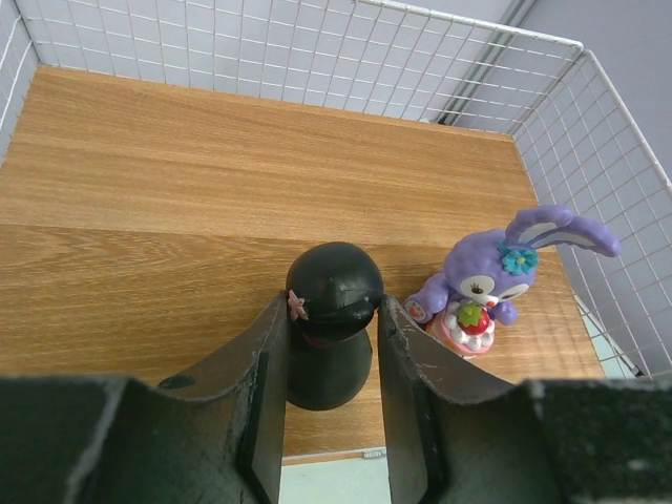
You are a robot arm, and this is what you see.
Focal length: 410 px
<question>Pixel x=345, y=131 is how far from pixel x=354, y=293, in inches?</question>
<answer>about 5.7 in</answer>
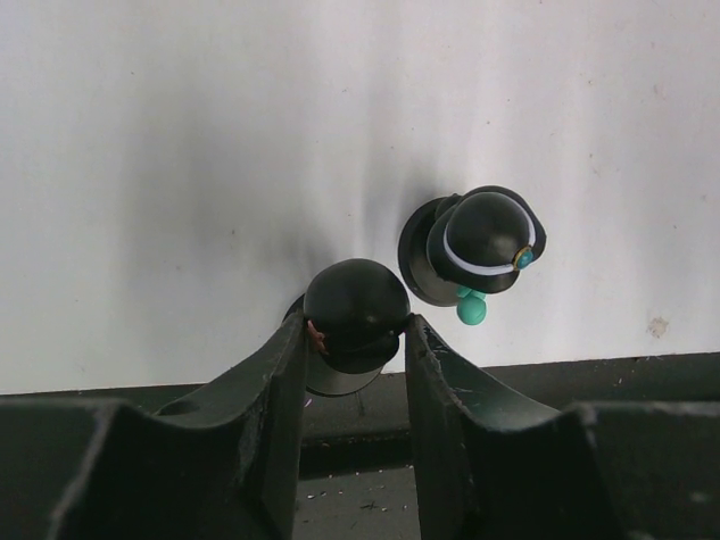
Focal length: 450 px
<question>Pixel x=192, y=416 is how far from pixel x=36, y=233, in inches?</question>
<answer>about 4.7 in</answer>
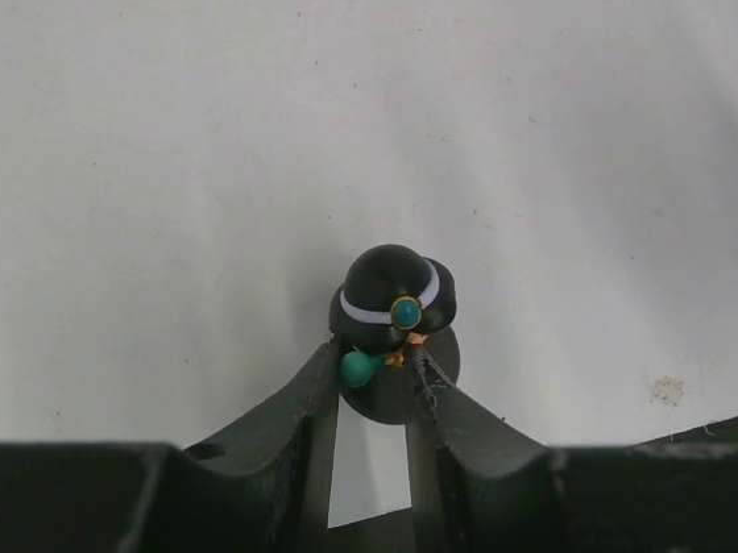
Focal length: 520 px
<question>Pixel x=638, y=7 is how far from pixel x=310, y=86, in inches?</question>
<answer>about 6.2 in</answer>
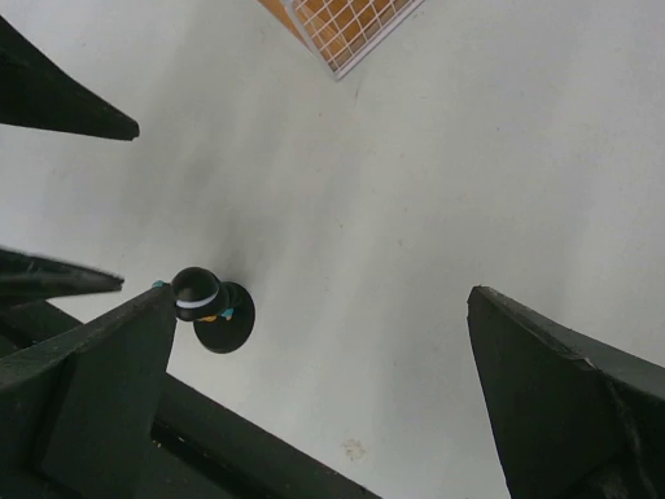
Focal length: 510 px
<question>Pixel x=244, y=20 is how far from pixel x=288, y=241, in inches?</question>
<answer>about 7.3 in</answer>
